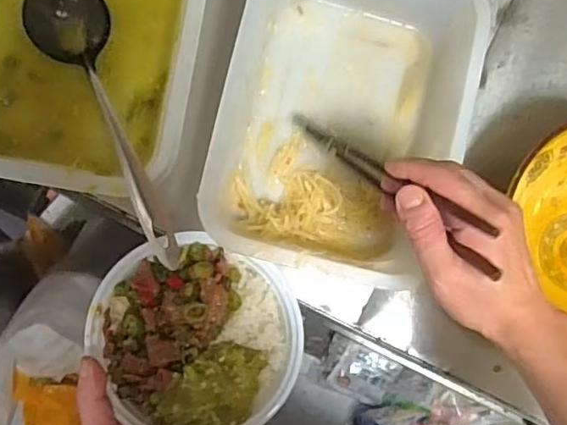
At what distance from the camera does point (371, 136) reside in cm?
56.2

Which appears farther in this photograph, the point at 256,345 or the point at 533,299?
the point at 256,345

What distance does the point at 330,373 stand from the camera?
4.074 ft

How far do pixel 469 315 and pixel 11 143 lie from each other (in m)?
0.408

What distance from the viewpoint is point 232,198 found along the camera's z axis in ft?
1.736

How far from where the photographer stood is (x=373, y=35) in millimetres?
575

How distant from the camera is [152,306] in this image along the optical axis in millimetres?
450

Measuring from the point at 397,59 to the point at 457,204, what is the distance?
0.819 feet

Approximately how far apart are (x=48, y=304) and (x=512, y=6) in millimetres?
578

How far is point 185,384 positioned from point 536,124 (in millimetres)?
455

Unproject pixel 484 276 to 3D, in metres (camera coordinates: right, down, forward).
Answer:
(0.124, 0.041, 0.357)

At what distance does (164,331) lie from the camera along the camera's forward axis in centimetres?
45.3

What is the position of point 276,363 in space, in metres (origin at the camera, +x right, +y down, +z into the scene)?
(-0.005, 0.126, 0.470)

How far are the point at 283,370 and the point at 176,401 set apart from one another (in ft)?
0.290

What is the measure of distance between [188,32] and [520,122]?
1.181 feet

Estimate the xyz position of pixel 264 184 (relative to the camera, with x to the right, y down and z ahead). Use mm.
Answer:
(-18, -23, 538)

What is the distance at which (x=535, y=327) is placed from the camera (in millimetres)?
366

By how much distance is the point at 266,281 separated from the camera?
1.579 feet

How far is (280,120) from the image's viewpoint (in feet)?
1.801
